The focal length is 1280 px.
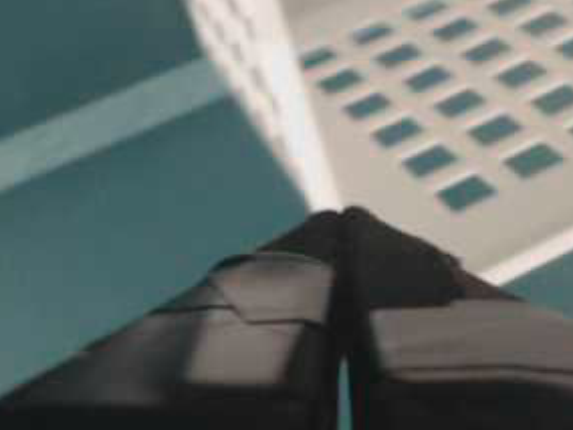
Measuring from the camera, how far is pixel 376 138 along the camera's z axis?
280mm

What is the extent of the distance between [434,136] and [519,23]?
48mm

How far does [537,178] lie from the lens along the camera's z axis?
0.255 metres

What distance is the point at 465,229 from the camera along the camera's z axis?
0.813ft

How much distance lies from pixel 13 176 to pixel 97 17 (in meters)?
0.046

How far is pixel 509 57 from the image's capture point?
29.2cm

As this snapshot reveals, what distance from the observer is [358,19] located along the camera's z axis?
0.323 meters

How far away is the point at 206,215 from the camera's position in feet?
1.142

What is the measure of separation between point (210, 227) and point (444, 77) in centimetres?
8.8

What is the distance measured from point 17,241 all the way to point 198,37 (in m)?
0.070

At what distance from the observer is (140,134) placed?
33.2 centimetres

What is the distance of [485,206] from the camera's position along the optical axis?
252 mm

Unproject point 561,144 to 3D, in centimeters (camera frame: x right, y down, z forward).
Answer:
(5.7, -1.5, 26.2)

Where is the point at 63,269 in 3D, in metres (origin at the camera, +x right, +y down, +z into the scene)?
(-0.058, 0.014, 0.340)

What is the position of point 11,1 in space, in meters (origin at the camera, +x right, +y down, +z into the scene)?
(-0.065, -0.051, 0.306)

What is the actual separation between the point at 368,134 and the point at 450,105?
20mm

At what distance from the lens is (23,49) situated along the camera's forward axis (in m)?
0.312

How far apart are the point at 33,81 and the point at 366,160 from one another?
9.2 centimetres
